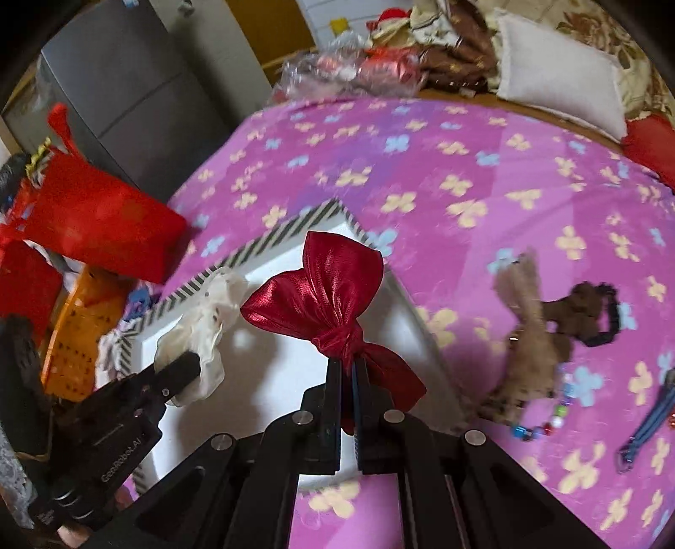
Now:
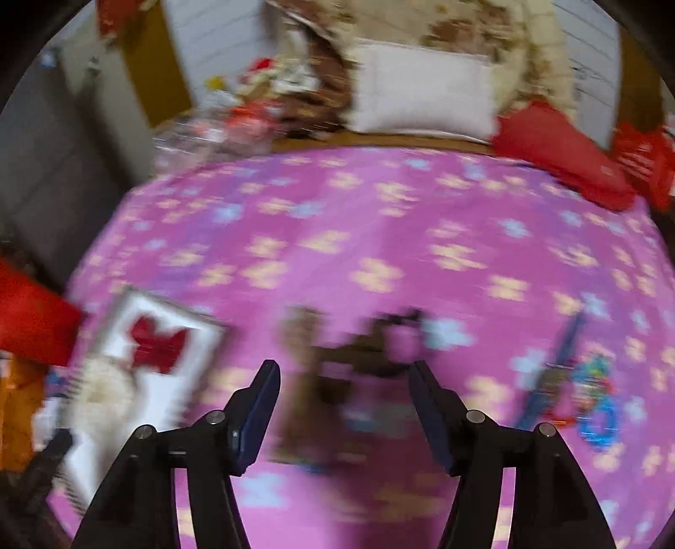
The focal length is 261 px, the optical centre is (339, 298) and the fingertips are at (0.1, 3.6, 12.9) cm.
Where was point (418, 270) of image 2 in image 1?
[599, 250]
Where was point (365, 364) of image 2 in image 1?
[581, 327]
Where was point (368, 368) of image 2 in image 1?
[579, 333]
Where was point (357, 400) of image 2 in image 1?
[571, 362]
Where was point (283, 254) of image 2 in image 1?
[471, 195]
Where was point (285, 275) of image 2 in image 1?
[484, 217]
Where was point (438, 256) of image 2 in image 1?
[611, 241]
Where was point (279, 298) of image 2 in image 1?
[479, 240]
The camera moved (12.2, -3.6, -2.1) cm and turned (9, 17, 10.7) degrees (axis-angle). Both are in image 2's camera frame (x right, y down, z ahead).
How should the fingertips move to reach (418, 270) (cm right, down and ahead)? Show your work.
In image 1: (599, 250)
Lens distortion: too large to triangulate
Depth by eye ≈ 27.2 cm
Right of the camera ≈ 8.5 cm
Down from the camera ≈ -3.0 cm
Offset = (right, down, depth) − fingertips = (8.5, -3.0, 27.2) − (0.1, 3.6, 12.9) = (8.4, -6.6, 14.3) cm
Between the fingers? no
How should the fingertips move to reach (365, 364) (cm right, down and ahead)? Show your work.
In image 1: (581, 327)
Lens distortion: too large to triangulate
Depth by eye ≈ 21.3 cm
Right of the camera = (x − centre x) × depth ÷ focal length = (365 − 339) × 21.3 ÷ 261 = 2.1 cm
Down from the camera = (y − centre y) × depth ÷ focal length = (364 − 298) × 21.3 ÷ 261 = 5.4 cm
Offset = (right, down, depth) − fingertips = (2.1, 5.4, 21.3) − (0.1, 3.6, 12.9) = (2.0, 1.8, 8.4) cm
Between the fingers? no
